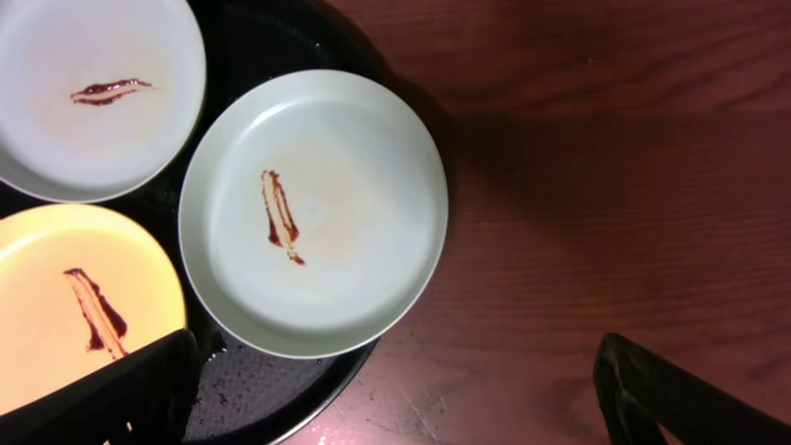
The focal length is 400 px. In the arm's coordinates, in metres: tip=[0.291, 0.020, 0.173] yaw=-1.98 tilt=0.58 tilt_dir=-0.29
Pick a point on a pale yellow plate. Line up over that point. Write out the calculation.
Pale yellow plate: at (64, 236)
Going straight down, the gripper lands at: (414, 311)
Offset right in the image ≈ -0.249 m
Offset up in the image ≈ 0.050 m
Image right, in the arm's axes = (cos(yaw), sin(yaw)) = (cos(-1.98), sin(-1.98)) = (-0.398, -0.917)
Image up, in the arm's axes = (-sin(yaw), cos(yaw)) = (0.917, -0.398)
Move = offset right × image right + offset up × image up = -0.249 × (-0.398, -0.917) + 0.050 × (0.917, -0.398) = (0.145, 0.208) m
Target = tip + move = (0.291, 0.020) + (0.145, 0.208) = (0.436, 0.228) m
Length of the move = √(0.145² + 0.208²) = 0.254 m
Lined up before the move (within 0.02 m)? 0.254 ≥ 0.02, so no
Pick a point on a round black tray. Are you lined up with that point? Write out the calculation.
Round black tray: at (270, 37)
Going straight down, the gripper lands at: (414, 311)
Offset right in the image ≈ -0.108 m
Offset up in the image ≈ 0.201 m
Image right, in the arm's axes = (cos(yaw), sin(yaw)) = (cos(-1.98), sin(-1.98)) = (-0.398, -0.917)
Image up, in the arm's axes = (-sin(yaw), cos(yaw)) = (0.917, -0.398)
Move = offset right × image right + offset up × image up = -0.108 × (-0.398, -0.917) + 0.201 × (0.917, -0.398) = (0.227, 0.019) m
Target = tip + move = (0.291, 0.020) + (0.227, 0.019) = (0.518, 0.039) m
Length of the move = √(0.227² + 0.019²) = 0.228 m
Lined up (within 0.02 m)? 0.228 ≥ 0.02, so no
